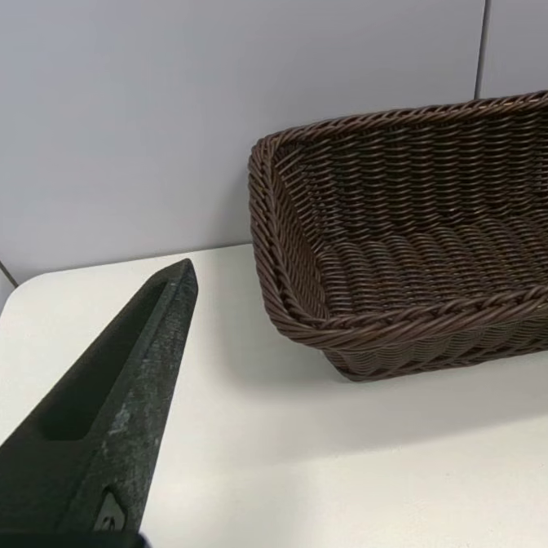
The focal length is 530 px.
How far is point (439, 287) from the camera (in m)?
0.398
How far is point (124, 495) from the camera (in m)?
0.079
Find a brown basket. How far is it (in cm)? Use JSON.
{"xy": [442, 213], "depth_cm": 44.0}
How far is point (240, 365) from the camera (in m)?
0.376
